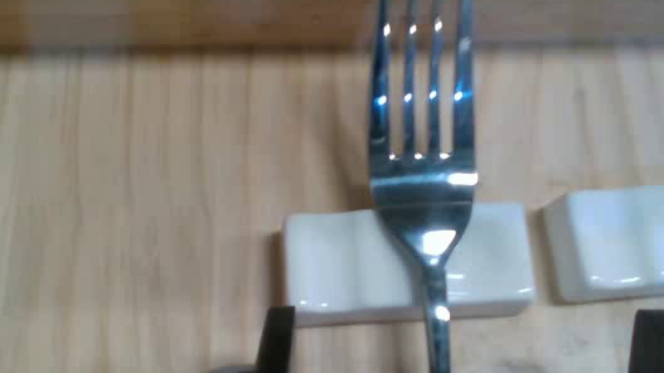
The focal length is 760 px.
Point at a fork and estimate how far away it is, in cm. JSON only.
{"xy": [423, 192], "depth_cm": 22.6}
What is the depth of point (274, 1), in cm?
24.2
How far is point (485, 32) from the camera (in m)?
0.263
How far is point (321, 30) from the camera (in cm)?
25.9
